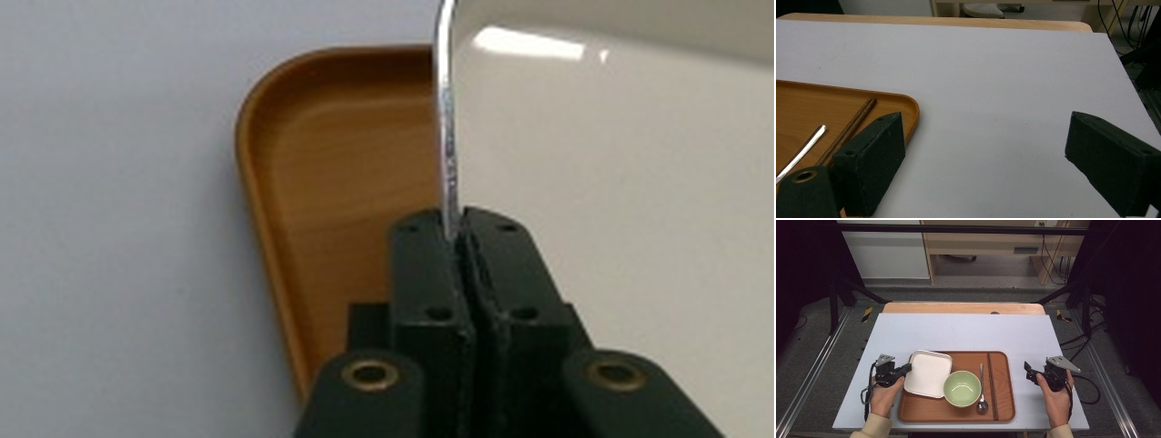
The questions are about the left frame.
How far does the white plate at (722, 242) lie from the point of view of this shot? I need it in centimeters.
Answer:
Approx. 17.7 centimeters.
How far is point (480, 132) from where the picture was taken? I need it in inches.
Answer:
Approx. 6.7 inches.
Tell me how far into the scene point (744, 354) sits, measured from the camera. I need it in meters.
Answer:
Approx. 0.166 meters.
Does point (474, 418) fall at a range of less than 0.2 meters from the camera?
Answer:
Yes.
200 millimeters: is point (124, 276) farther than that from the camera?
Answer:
No.
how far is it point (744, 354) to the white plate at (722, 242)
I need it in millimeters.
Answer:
Approx. 29 millimeters.
